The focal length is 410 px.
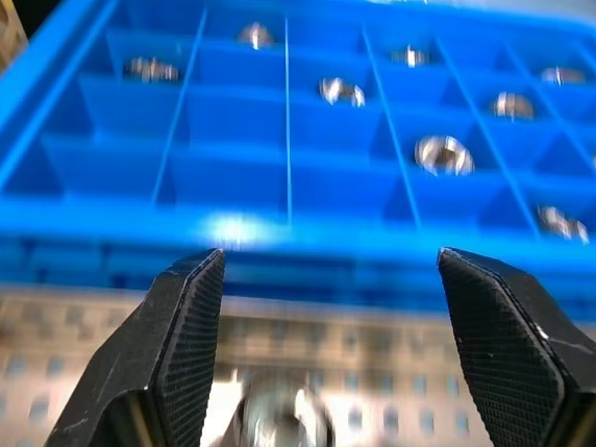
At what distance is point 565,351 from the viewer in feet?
0.208

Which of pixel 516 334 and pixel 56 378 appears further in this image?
pixel 56 378

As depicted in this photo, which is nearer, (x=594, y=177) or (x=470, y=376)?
(x=470, y=376)

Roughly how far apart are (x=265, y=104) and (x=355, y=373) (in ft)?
0.454

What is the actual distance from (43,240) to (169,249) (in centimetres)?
4.1

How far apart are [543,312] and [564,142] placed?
0.192 metres

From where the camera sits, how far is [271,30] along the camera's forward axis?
0.892 ft

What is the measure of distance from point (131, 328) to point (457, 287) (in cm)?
6.9

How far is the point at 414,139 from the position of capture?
0.224 m

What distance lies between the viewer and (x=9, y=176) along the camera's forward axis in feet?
0.492

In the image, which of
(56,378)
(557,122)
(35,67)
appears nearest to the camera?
(56,378)

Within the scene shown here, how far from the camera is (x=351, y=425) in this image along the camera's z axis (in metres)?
0.151

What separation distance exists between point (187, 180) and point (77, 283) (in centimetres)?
6.5

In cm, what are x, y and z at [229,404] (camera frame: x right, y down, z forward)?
(-2.5, 6.6, 14.7)

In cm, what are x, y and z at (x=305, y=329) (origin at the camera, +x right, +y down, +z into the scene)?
(0.3, 4.3, 16.6)

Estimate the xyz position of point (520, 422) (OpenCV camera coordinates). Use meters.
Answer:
(0.037, 0.033, 0.069)

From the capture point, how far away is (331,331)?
6.59 inches

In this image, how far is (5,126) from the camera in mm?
151

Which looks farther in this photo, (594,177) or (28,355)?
(594,177)

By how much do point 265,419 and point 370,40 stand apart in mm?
245

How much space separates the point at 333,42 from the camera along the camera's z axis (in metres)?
0.277

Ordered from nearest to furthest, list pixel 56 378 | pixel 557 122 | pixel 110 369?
pixel 110 369
pixel 56 378
pixel 557 122

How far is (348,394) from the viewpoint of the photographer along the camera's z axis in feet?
0.516
